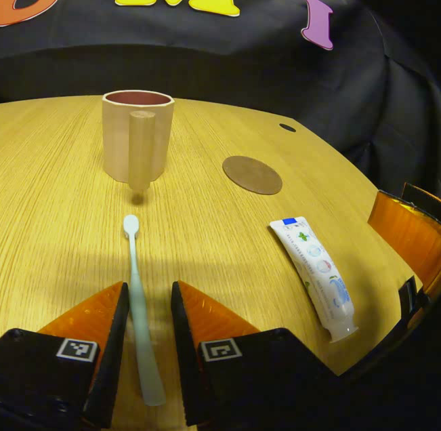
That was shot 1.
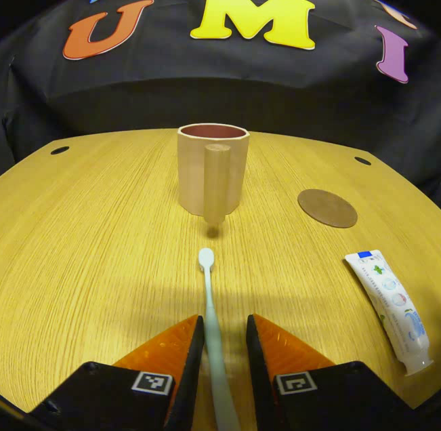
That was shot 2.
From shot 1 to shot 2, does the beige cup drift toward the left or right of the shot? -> Right.
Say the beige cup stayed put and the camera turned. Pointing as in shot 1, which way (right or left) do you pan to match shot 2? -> Left.
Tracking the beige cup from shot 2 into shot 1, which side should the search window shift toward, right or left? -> Left.
